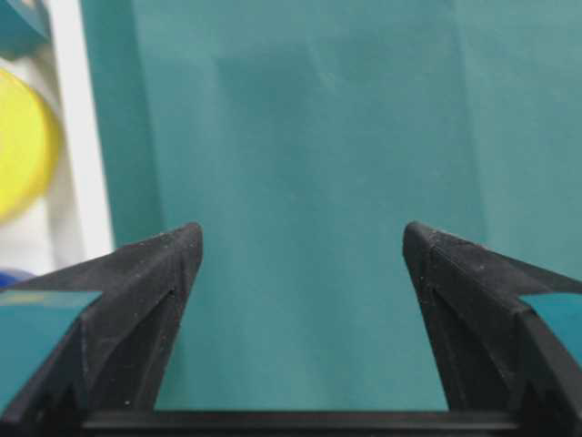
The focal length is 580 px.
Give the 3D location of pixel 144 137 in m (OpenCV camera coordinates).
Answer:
(-0.062, -0.035, 0.261)

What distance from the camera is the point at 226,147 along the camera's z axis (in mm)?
259

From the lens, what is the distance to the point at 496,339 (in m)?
0.100

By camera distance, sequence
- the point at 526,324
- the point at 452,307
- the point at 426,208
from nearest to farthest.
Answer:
the point at 526,324
the point at 452,307
the point at 426,208

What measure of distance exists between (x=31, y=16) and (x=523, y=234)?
227 mm

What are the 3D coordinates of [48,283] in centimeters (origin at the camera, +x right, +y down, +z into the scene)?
(-4.5, 1.3, 11.1)

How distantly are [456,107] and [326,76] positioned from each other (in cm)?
5.9

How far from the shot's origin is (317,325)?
0.824ft

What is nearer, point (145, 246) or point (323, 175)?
point (145, 246)

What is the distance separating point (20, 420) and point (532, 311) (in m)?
0.082

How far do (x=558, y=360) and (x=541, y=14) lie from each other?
0.696 feet

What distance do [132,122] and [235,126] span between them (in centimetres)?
4.7

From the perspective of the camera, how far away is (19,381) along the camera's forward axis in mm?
91

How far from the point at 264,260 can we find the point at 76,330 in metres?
0.163

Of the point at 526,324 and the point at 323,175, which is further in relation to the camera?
the point at 323,175

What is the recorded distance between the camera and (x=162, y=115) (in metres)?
0.262

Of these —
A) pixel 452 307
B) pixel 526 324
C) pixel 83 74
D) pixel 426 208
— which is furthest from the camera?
pixel 426 208

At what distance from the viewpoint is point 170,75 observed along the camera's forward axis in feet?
0.862

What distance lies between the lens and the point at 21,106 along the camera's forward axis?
0.244 meters

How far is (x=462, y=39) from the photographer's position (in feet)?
0.835

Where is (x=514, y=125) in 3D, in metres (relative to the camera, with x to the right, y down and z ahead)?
(0.101, -0.039, 0.251)

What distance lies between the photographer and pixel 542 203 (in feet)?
0.814

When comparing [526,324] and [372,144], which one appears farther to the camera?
[372,144]
